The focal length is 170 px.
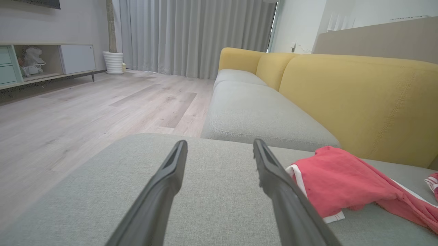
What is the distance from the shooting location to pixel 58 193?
268 mm

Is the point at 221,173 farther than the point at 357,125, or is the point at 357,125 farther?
the point at 357,125

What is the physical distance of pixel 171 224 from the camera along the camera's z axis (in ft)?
0.750

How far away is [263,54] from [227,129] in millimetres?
2404

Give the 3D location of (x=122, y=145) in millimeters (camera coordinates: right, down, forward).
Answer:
(-242, 37, 415)

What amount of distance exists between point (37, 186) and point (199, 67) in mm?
3374

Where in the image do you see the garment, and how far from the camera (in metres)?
(335, 178), 0.264 metres

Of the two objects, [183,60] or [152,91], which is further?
[183,60]

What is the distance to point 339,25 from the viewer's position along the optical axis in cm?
154.3

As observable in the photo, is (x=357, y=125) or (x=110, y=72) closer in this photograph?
(x=357, y=125)

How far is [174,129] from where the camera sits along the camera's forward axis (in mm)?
1313

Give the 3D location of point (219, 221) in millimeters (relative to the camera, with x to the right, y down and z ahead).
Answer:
(0, 131, 241)

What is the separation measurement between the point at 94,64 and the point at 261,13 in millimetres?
3060

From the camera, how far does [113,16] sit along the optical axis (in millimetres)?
2788

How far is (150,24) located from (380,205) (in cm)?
415.1

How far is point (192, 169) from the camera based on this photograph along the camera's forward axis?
34.1 cm

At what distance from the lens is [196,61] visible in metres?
3.575

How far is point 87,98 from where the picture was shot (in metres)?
1.684
